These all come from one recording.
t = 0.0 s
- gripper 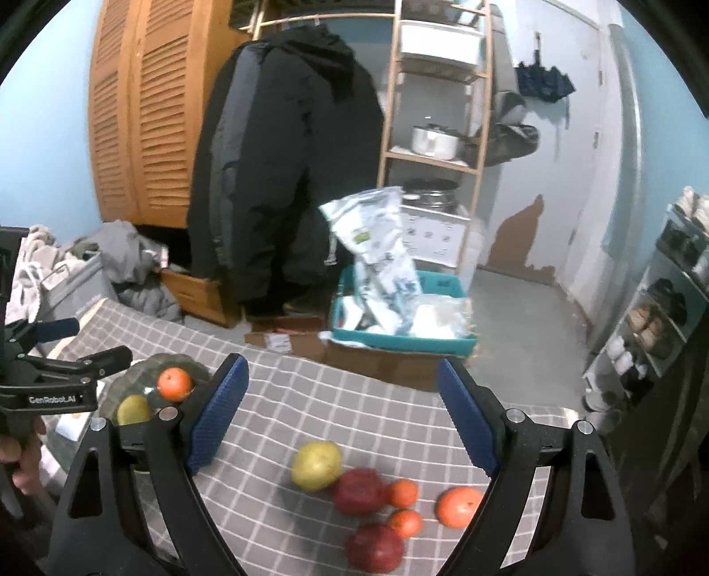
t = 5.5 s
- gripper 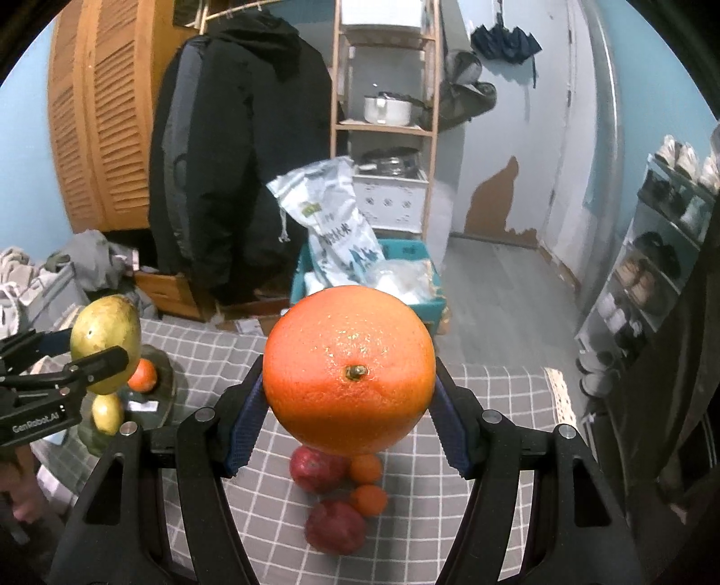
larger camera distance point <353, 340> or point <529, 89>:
Point <529, 89>.
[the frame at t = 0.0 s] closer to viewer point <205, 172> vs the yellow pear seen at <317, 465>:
The yellow pear seen at <317, 465>.
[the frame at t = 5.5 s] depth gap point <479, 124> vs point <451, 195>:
163 mm.
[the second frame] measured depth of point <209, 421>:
67 mm.
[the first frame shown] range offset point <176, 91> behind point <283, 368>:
92 mm.
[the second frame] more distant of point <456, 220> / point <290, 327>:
Point <456, 220>.
